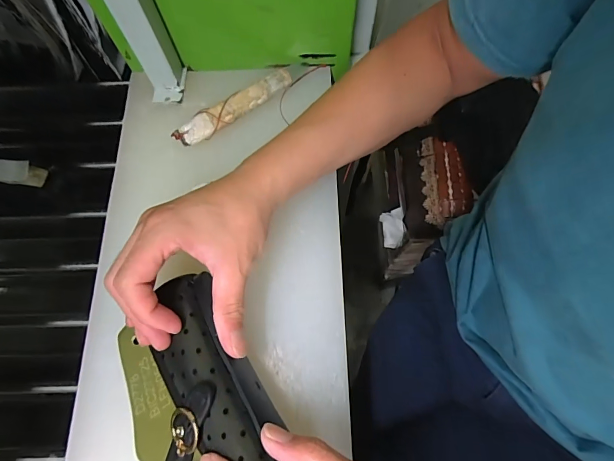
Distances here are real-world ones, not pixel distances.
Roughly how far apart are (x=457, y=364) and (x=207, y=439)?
11.80 inches

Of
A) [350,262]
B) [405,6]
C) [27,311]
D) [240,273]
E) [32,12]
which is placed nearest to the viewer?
[240,273]

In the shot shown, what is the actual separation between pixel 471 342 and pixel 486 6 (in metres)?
0.310

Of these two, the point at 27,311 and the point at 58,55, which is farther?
the point at 27,311

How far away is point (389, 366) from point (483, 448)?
0.430 ft

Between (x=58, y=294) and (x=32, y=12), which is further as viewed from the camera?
(x=58, y=294)

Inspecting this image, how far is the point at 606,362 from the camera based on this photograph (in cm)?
27.7

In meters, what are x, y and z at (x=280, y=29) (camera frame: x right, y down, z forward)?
(-0.029, -0.214, 0.397)

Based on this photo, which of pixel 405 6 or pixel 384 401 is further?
pixel 405 6

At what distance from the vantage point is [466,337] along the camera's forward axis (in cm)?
39.8

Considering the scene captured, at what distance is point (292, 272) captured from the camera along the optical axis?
0.364 m

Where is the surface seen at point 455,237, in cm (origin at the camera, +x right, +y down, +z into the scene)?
(18.4, 0.8, 46.3)

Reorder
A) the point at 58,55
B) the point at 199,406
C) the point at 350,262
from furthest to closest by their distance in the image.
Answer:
the point at 350,262 > the point at 58,55 > the point at 199,406

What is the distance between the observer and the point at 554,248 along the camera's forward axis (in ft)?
0.878

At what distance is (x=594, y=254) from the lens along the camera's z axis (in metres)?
0.239

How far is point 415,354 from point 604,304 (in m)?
0.244

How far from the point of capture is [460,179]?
0.633 metres

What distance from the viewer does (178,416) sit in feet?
0.834

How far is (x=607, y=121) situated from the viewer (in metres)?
0.207

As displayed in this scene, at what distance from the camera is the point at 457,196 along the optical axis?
62.4 cm

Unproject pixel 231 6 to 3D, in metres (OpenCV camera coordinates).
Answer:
(-0.077, -0.229, 0.382)

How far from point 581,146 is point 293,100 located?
289mm

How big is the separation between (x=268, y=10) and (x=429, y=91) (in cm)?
18.2
